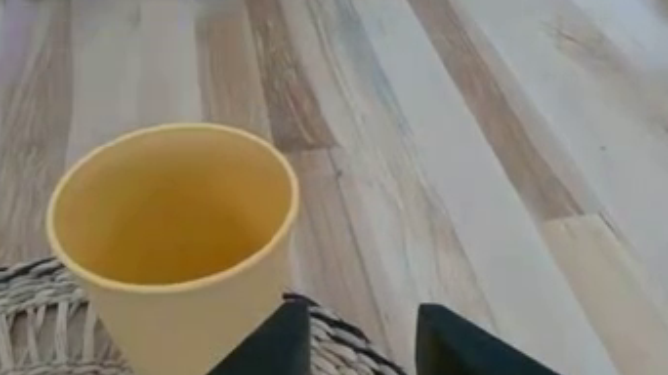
How far ahead of your fingertips is the yellow cup seen at 174,206, counting only the way the gripper faces? Tell me briefly.

Around 5.1 inches forward.

Side of the yellow cup seen at 174,206 with respect to the end effector: left or right? Tell me briefly.

Going by the photo, left.

